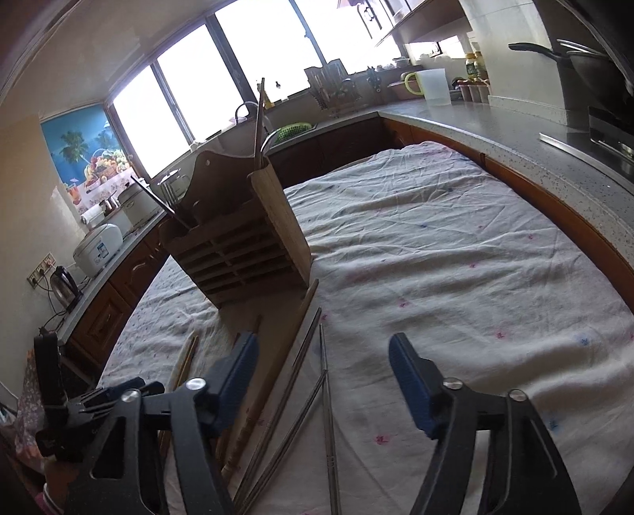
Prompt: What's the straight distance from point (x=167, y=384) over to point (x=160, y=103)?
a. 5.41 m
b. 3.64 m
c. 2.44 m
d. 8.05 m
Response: c

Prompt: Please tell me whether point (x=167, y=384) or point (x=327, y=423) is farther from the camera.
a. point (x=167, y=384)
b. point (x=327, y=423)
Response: a

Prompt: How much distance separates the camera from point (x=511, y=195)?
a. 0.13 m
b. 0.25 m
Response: b

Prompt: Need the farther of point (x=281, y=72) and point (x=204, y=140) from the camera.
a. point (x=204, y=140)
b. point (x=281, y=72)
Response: a

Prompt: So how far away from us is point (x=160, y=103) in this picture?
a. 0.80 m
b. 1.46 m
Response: b

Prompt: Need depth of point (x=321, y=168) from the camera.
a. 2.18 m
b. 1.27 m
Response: b

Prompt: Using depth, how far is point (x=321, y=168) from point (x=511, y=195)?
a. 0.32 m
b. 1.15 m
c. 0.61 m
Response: b

